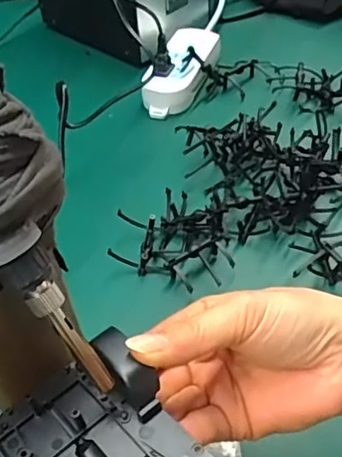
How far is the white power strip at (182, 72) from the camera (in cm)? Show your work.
Endpoints: (205, 29), (154, 119)
Physical size ~ 11.2 cm
Size in the image = sqrt((205 - 154)**2 + (119 - 29)**2) = 103 px
Focal length ~ 560 px
Distance = focal length * physical size / size in the image = 560 * 11.2 / 103 = 60.9 cm
